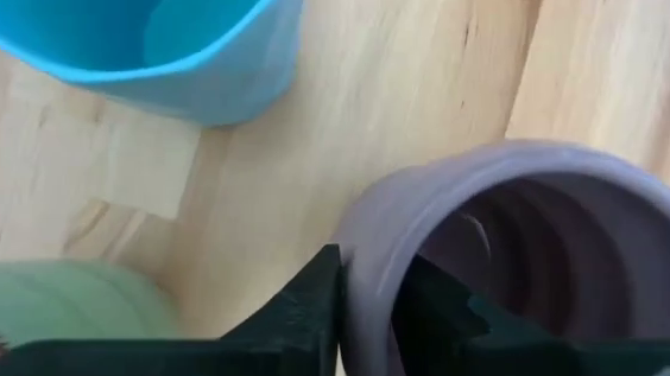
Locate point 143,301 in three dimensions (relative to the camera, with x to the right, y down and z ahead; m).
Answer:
(-0.077, 0.046, 0.153)

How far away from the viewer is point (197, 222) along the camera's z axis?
179 millimetres

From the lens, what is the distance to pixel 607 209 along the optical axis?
0.324 ft

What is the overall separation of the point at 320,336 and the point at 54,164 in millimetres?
177

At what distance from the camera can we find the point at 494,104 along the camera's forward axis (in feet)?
0.61

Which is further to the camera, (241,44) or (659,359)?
(241,44)

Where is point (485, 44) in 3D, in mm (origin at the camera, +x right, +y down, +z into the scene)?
(73, -70, 186)

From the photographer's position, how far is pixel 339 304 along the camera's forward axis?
0.288ft

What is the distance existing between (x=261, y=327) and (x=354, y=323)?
0.03 meters

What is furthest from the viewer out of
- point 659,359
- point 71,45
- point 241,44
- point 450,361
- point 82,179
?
point 82,179

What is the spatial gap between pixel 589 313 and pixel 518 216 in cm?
3.6

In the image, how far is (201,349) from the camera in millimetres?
34

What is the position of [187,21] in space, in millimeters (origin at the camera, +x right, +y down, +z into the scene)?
(-69, -78, 179)

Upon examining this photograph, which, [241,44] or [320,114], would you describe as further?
[320,114]

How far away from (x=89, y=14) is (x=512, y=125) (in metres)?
0.19

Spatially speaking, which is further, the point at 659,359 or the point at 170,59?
the point at 170,59

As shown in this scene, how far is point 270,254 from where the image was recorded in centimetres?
18.0

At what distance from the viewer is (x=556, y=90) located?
0.614 ft

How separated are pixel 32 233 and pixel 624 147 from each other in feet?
0.94

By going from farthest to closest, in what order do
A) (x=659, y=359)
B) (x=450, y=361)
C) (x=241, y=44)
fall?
(x=241, y=44)
(x=450, y=361)
(x=659, y=359)

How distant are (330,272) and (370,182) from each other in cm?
10.1

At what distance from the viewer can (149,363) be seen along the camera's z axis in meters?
0.03

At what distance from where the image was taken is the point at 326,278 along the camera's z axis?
0.267ft
